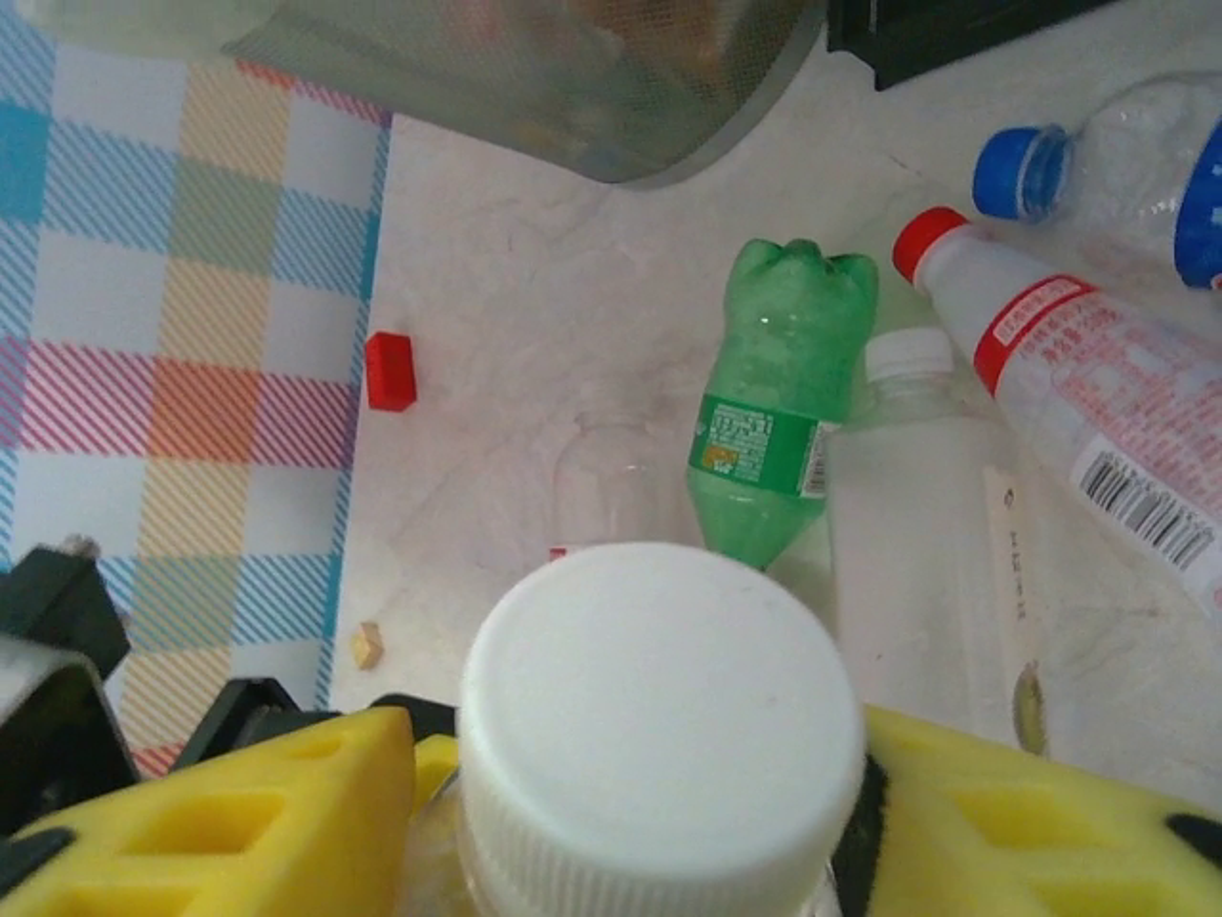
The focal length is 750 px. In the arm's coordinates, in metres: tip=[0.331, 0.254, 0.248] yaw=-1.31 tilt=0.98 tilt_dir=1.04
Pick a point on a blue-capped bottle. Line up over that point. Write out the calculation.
Blue-capped bottle: at (1127, 165)
Spot straight below the gripper: (1116, 640)
Error right in the picture ≈ 0.031 m
Error up in the picture ≈ 0.138 m
Picture right, in the arm's axes = (cos(yaw), sin(yaw)) = (cos(-1.31), sin(-1.31)) = (0.258, -0.966)
Picture up, in the arm's axes = (-sin(yaw), cos(yaw)) = (0.966, 0.258)
Move = error right × picture right + error up × picture up = 0.031 × (0.258, -0.966) + 0.138 × (0.966, 0.258) = (0.141, 0.006) m
New position = tip + move = (0.331, 0.254) + (0.141, 0.006) = (0.472, 0.260) m
Length of the move = √(0.141² + 0.006²) = 0.141 m
Lined up to begin with (within 0.02 m)? 0.141 ≥ 0.02, so no
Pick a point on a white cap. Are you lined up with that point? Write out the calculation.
White cap: at (661, 726)
Spot straight below the gripper: (1116, 640)
Error right in the picture ≈ 0.023 m (measured in the arm's xy plane; from this camera angle, the point appears left of the landing spot)
Error up in the picture ≈ 0.006 m (measured in the arm's xy plane; from this camera angle, the point appears below the landing spot)
Picture right, in the arm's axes = (cos(yaw), sin(yaw)) = (cos(-1.31), sin(-1.31)) = (0.258, -0.966)
Picture up, in the arm's axes = (-sin(yaw), cos(yaw)) = (0.966, 0.258)
Move = error right × picture right + error up × picture up = 0.023 × (0.258, -0.966) + 0.006 × (0.966, 0.258) = (0.012, -0.021) m
New position = tip + move = (0.331, 0.254) + (0.012, -0.021) = (0.343, 0.233) m
Length of the move = √(0.012² + (-0.021)²) = 0.024 m
Lined up (within 0.02 m)? 0.024 ≥ 0.02, so no
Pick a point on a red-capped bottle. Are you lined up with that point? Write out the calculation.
Red-capped bottle: at (1070, 383)
Spot straight below the gripper: (1116, 640)
Error right in the picture ≈ 0.009 m (measured in the arm's xy plane; from this camera angle, the point appears left of the landing spot)
Error up in the picture ≈ 0.077 m
Picture right, in the arm's axes = (cos(yaw), sin(yaw)) = (cos(-1.31), sin(-1.31)) = (0.258, -0.966)
Picture up, in the arm's axes = (-sin(yaw), cos(yaw)) = (0.966, 0.258)
Move = error right × picture right + error up × picture up = 0.009 × (0.258, -0.966) + 0.077 × (0.966, 0.258) = (0.077, 0.011) m
New position = tip + move = (0.331, 0.254) + (0.077, 0.011) = (0.408, 0.265) m
Length of the move = √(0.077² + 0.011²) = 0.078 m
Lined up (within 0.02 m)? 0.078 ≥ 0.02, so no
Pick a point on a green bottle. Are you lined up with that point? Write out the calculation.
Green bottle: at (774, 413)
Spot straight below the gripper: (1116, 640)
Error right in the picture ≈ -0.093 m
Error up in the picture ≈ 0.087 m
Picture right, in the arm's axes = (cos(yaw), sin(yaw)) = (cos(-1.31), sin(-1.31)) = (0.258, -0.966)
Picture up, in the arm's axes = (-sin(yaw), cos(yaw)) = (0.966, 0.258)
Move = error right × picture right + error up × picture up = -0.093 × (0.258, -0.966) + 0.087 × (0.966, 0.258) = (0.060, 0.112) m
New position = tip + move = (0.331, 0.254) + (0.060, 0.112) = (0.391, 0.366) m
Length of the move = √(0.060² + 0.112²) = 0.127 m
Lined up (within 0.02 m)? 0.127 ≥ 0.02, so no
